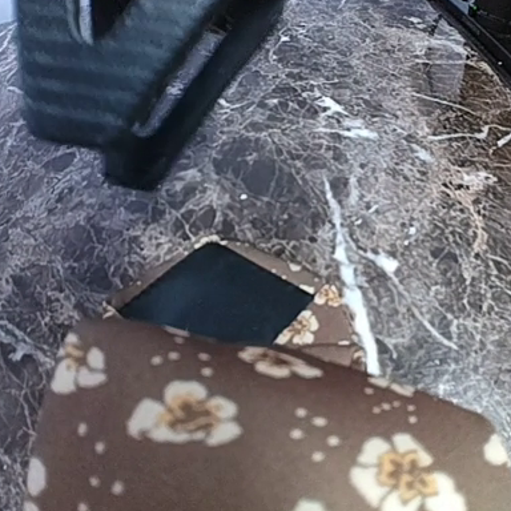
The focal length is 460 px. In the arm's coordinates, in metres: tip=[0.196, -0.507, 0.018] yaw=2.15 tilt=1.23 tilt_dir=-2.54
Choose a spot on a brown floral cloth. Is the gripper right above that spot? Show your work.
Brown floral cloth: at (178, 435)
Spot straight below the gripper: (256, 463)
Offset right in the image ≈ -0.005 m
Offset up in the image ≈ -0.015 m, after correcting for the viewing angle (in raw pixels, the point is above the landing spot)
Image right, in the arm's axes = (cos(yaw), sin(yaw)) = (cos(2.15), sin(2.15)) = (-0.547, 0.837)
Image up, in the arm's axes = (-sin(yaw), cos(yaw)) = (-0.837, -0.547)
Move = offset right × image right + offset up × image up = -0.005 × (-0.547, 0.837) + (-0.015) × (-0.837, -0.547) = (0.015, 0.004) m
New position = tip + move = (0.196, -0.507) + (0.015, 0.004) = (0.211, -0.503) m
Distance to move = √(0.015² + 0.004²) = 0.016 m
Lined up (within 0.02 m)? 0.016 < 0.02, so yes
